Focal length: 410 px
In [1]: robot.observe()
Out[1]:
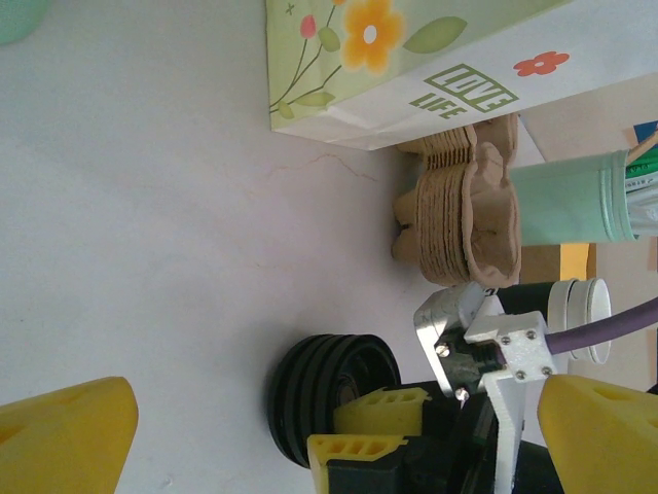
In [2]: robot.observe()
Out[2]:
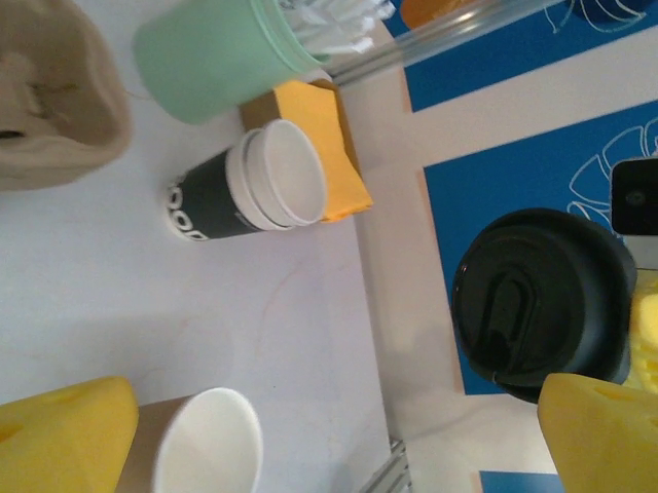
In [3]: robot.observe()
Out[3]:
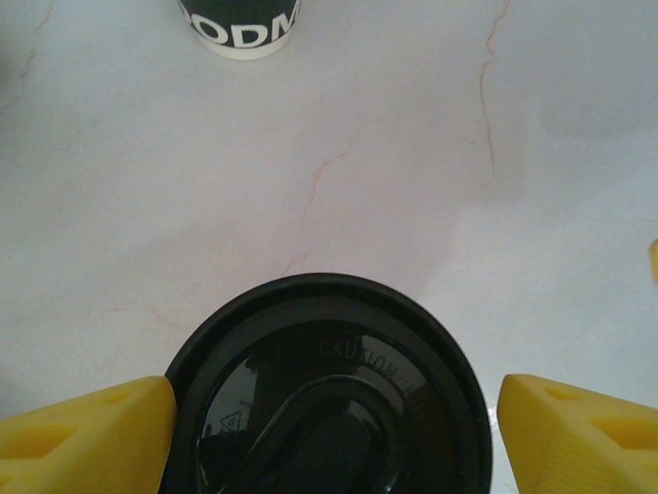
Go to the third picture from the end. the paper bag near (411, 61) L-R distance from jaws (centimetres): right 3.8
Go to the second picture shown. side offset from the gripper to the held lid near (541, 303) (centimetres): right 8.4
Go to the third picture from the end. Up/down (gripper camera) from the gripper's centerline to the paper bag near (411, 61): up
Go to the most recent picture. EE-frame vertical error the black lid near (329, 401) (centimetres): down 0.4
